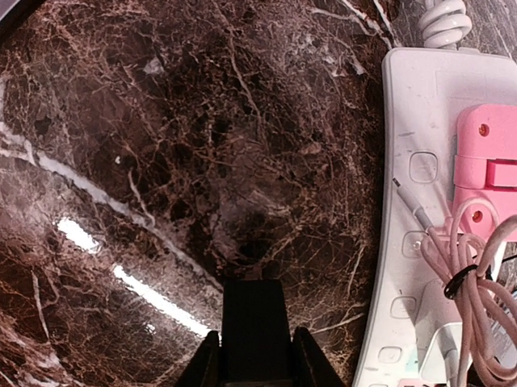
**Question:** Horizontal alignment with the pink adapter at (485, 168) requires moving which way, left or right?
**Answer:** Right.

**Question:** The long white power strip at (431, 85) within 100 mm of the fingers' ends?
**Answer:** No.

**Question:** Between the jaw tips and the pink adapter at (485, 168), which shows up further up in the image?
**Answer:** The pink adapter at (485, 168).

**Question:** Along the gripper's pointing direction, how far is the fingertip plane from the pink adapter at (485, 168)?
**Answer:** Approximately 0.035 m.

